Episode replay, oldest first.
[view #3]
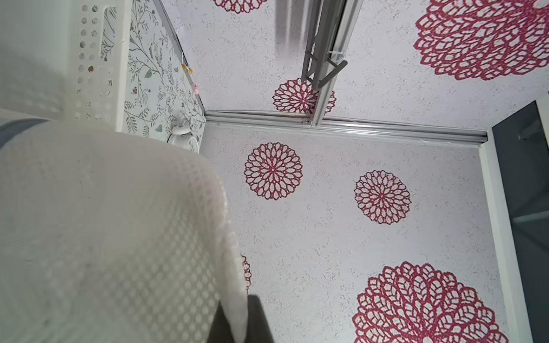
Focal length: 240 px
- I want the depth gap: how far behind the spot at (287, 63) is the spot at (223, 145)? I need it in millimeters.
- Relative to the camera, the spot at (223, 145) is deeper than the spot at (287, 63) by 188 millimeters.
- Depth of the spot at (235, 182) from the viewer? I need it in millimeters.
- Looking through the camera, the spot at (235, 182) is about 775 millimeters away.
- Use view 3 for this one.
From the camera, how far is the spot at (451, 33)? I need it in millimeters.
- From the lens, the spot at (451, 33) is about 523 millimeters away.
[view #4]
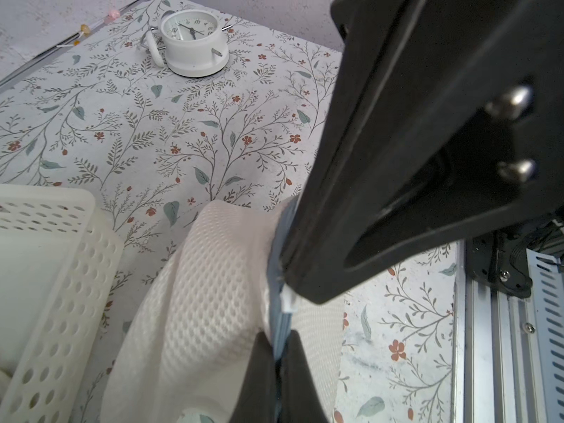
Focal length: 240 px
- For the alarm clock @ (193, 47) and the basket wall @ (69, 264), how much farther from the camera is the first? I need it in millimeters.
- From the camera, the alarm clock @ (193, 47) is more distant than the basket wall @ (69, 264) by 189 millimeters.
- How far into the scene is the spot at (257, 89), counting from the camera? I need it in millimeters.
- In this image, the depth of the spot at (257, 89) is roughly 409 millimeters.
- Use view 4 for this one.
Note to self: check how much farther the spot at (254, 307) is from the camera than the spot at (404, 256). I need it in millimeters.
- The difference in camera distance, the spot at (254, 307) minus the spot at (404, 256), is 20 millimeters.
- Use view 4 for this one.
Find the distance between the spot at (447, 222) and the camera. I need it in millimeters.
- The camera sees the spot at (447, 222) at a depth of 65 millimeters.
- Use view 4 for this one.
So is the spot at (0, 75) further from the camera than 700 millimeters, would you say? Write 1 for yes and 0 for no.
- 0
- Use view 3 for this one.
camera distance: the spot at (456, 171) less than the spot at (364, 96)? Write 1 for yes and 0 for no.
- 0
